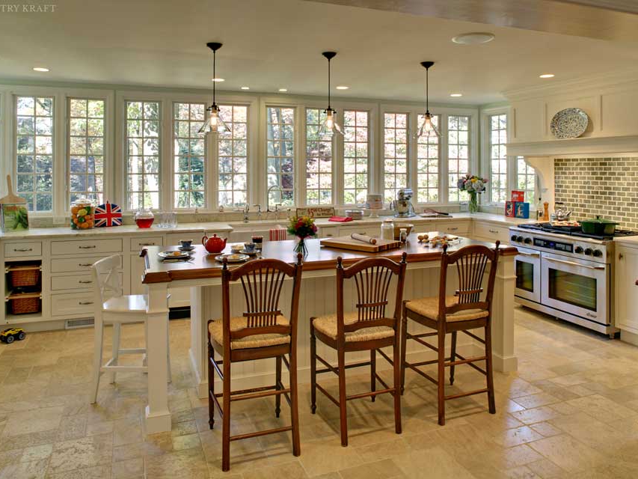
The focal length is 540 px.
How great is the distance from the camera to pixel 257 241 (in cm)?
396

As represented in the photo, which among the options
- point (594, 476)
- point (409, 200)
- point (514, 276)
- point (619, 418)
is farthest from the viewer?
point (409, 200)

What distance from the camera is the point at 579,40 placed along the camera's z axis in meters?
3.91

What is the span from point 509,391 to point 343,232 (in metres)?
3.06

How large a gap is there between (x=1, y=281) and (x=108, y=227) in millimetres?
1177

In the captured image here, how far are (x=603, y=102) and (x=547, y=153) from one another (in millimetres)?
787

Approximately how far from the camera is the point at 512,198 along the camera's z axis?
6.93 m

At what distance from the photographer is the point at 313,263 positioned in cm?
337

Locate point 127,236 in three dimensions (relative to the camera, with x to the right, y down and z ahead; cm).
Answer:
(-197, -3, 553)

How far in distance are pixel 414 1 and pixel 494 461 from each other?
7.56 ft

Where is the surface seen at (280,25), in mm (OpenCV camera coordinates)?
(-263, -1441, 3627)

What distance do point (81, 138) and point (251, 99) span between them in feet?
6.51

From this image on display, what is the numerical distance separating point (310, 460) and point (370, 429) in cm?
50

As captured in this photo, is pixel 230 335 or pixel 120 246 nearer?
pixel 230 335

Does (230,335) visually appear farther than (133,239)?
No

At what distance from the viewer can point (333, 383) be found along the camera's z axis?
12.8ft

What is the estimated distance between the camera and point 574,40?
390 centimetres

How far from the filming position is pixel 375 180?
23.7 feet

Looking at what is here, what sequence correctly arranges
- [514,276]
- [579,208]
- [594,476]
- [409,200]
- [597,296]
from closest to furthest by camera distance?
1. [594,476]
2. [514,276]
3. [597,296]
4. [579,208]
5. [409,200]

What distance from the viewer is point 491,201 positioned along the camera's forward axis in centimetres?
761

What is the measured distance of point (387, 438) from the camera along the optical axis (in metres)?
3.11

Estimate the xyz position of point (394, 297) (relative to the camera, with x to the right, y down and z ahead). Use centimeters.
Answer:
(58, 44, 412)

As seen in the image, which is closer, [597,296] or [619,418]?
[619,418]
